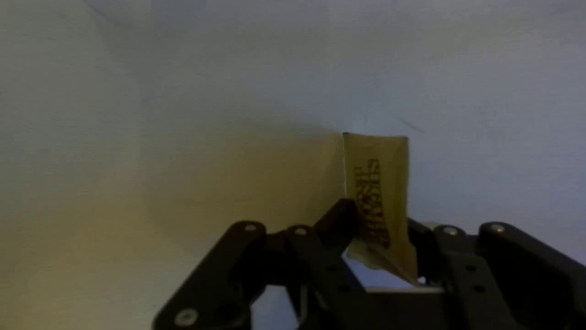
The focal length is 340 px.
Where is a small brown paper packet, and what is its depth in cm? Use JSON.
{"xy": [377, 183], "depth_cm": 13.3}
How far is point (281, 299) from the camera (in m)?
0.169
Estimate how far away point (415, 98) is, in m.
0.156
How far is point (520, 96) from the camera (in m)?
0.157
